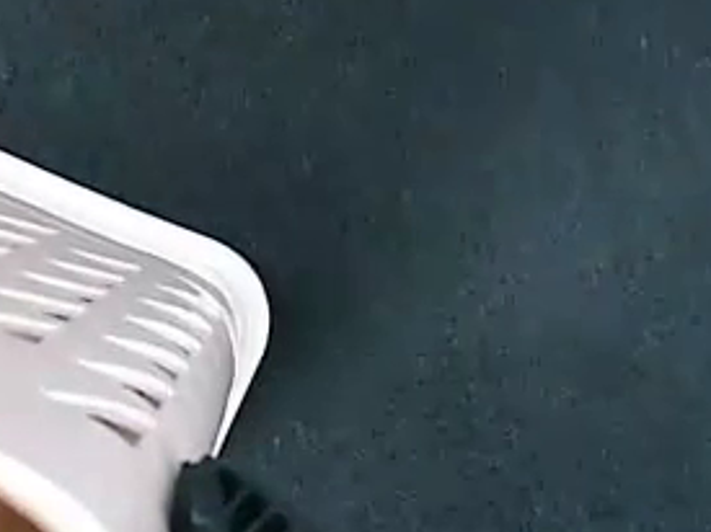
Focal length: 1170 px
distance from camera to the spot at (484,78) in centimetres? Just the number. 23.4
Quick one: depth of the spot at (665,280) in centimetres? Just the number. 24.2
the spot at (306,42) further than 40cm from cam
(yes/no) no
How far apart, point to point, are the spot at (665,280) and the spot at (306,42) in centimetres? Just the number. 8.4
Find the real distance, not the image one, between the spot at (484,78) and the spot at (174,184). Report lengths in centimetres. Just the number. 6.4
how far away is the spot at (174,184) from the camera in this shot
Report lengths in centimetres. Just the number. 23.9
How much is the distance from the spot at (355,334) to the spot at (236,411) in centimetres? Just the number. 3.0
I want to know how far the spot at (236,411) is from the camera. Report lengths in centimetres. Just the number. 24.8
